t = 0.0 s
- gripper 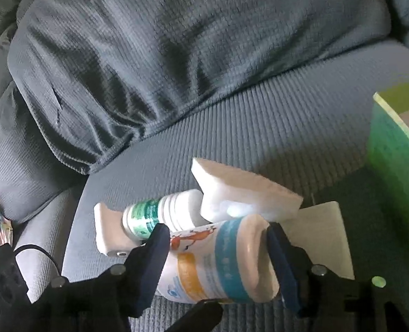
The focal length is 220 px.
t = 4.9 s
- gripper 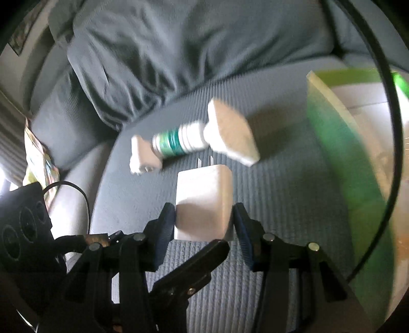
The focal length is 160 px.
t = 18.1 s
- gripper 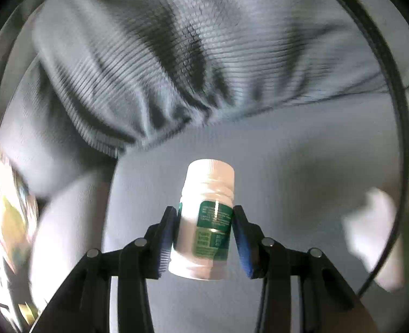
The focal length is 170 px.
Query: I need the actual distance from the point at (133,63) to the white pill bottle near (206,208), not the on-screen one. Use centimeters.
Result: 19.1
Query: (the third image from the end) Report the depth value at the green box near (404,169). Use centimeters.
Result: 7.4
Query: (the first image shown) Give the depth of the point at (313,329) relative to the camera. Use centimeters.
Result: 4.4
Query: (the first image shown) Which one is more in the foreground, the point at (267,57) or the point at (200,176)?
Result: point at (200,176)
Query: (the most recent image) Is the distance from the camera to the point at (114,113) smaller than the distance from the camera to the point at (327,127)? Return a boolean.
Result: false
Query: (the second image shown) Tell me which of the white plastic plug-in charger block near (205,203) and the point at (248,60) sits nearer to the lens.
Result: white plastic plug-in charger block near (205,203)
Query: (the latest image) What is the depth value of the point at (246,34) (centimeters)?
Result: 13.6
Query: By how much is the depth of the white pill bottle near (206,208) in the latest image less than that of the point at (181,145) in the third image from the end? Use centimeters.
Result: 18.1
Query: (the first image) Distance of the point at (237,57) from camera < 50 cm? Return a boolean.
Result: true
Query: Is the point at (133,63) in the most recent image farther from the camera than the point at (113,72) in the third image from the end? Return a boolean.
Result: false
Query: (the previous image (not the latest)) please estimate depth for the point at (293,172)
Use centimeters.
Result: 14.3
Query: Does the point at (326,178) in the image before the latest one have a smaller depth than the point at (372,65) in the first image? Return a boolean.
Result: true
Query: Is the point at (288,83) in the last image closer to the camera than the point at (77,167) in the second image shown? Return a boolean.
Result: true
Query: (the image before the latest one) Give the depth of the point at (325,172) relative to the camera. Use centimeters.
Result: 12.4
